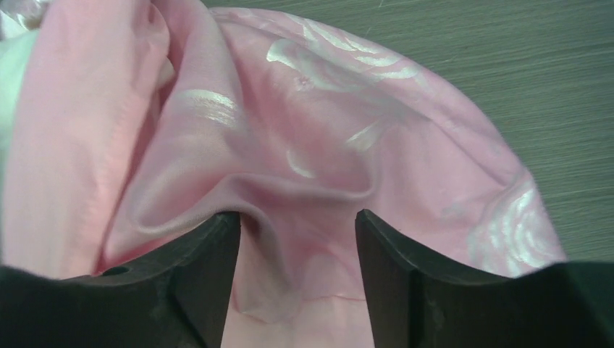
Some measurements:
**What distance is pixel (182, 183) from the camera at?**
153 mm.

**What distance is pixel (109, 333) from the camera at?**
54 mm.

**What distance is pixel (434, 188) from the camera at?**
216 mm.

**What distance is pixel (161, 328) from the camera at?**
66 mm.

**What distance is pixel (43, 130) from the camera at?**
176 mm.

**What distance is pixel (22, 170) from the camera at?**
174 mm.

